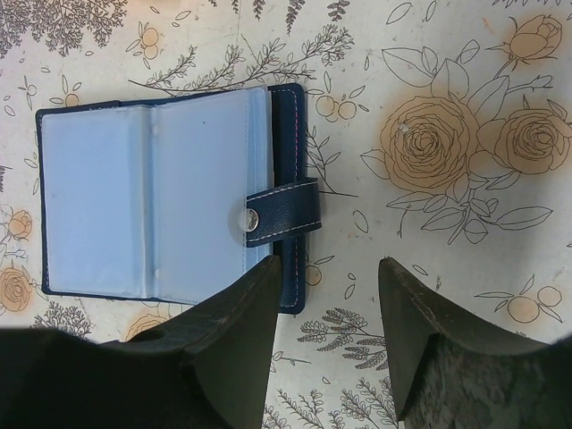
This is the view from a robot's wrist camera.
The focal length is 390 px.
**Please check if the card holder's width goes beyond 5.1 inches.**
No

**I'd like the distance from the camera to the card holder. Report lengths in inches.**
The distance from the camera to the card holder is 6.3 inches.

